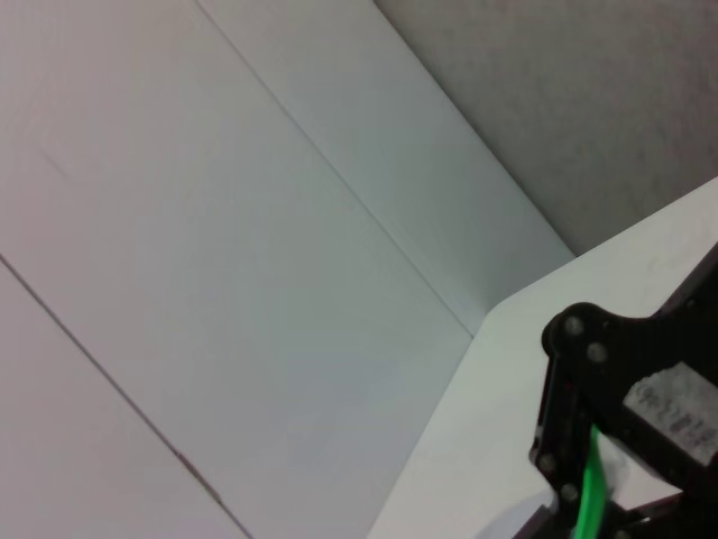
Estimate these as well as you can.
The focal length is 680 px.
Operator: Distance from camera to pixel <43, 340>: does it exceed 10 inches?
(A) Yes
(B) No
Robot: A
Operator: Camera-wise, pixel <180, 88> or pixel <654, 90>, which is closer?
(A) pixel <180, 88>
(B) pixel <654, 90>
Robot: A
Operator: Work out how far pixel <331, 462> is from the camera's viewpoint.
(A) 5 inches
(B) 11 inches
(C) 22 inches
Robot: C
Operator: What's the depth of pixel <162, 434> in this frame?
(A) 8 inches
(B) 4 inches
(C) 18 inches
(D) 39 inches
Robot: C
Operator: Distance to pixel <563, 218> exceeds distance to pixel <353, 282> by how much?
(A) 41 inches
(B) 17 inches
(C) 27 inches
(D) 63 inches
Robot: B
Operator: Estimate how far pixel <331, 462> lies from pixel <353, 282> in the physical scene.
(A) 14 inches
(B) 7 inches
(C) 4 inches
Robot: B
Operator: how far away is pixel <563, 218> from pixel <654, 90>
(A) 75 inches
(B) 37 inches
(C) 18 inches
(D) 9 inches
Robot: D
Operator: Measure the straight-line distance from pixel <162, 434> to pixel <43, 340>.
(A) 4 inches
(B) 8 inches
(C) 2 inches
Robot: A
